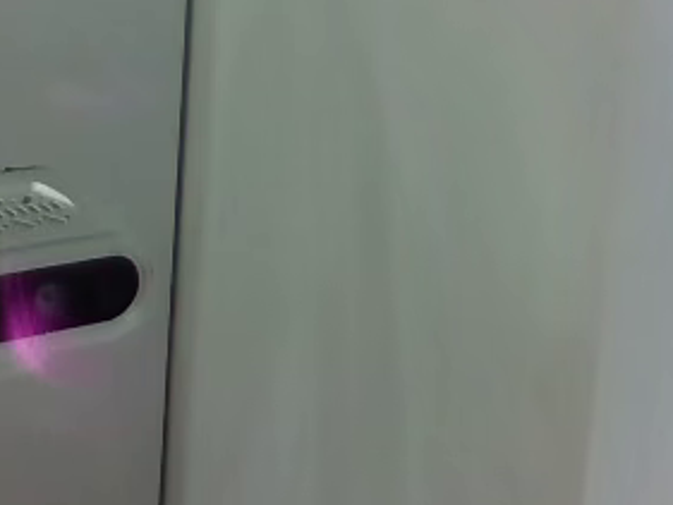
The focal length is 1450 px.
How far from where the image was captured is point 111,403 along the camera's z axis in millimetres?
2542

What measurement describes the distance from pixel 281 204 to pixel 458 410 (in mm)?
610

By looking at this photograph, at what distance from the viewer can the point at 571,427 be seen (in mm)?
1284

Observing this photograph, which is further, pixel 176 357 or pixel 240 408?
pixel 176 357

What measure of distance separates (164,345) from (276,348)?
569 millimetres

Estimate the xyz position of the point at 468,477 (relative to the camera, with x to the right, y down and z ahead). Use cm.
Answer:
(13.2, 22.6, 146.5)

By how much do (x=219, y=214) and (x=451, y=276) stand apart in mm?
849

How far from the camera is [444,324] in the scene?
1528 mm

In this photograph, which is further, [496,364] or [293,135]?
[293,135]

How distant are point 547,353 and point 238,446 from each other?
93.5 centimetres

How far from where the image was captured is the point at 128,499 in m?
2.581

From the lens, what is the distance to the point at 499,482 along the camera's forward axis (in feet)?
4.610

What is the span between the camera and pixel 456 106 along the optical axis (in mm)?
1525

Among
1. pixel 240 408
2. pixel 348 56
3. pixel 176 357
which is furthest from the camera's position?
pixel 176 357

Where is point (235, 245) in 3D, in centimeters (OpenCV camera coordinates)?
(-15.4, -1.1, 221.7)

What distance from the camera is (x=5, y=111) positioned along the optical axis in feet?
7.906

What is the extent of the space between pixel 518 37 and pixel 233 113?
89.3 cm

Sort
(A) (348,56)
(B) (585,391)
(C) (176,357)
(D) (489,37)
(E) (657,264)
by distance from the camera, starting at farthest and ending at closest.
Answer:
(C) (176,357) → (A) (348,56) → (D) (489,37) → (B) (585,391) → (E) (657,264)

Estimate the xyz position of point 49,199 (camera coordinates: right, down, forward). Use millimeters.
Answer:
(-66, -12, 328)

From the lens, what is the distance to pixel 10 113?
241.3cm

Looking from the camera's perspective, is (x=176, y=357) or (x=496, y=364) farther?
(x=176, y=357)

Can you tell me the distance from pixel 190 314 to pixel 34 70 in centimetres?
48.8

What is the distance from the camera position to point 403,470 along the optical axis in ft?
5.300
